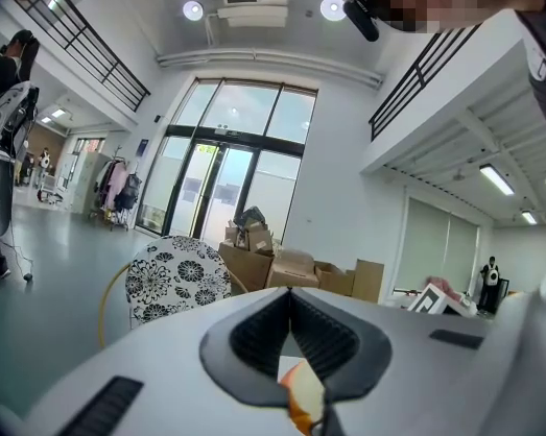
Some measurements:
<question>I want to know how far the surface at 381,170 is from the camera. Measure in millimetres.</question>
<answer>About 2646 millimetres.</answer>
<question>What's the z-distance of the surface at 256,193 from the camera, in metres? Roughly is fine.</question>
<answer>About 3.11 metres.</answer>
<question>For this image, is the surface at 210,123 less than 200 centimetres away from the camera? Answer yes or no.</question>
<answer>No.</answer>
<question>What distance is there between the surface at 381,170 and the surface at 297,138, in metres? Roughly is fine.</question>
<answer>About 1.88 metres.</answer>
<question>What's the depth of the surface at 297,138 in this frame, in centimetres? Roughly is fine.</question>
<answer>About 312 centimetres.</answer>
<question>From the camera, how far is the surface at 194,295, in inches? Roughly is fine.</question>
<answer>About 22 inches.</answer>
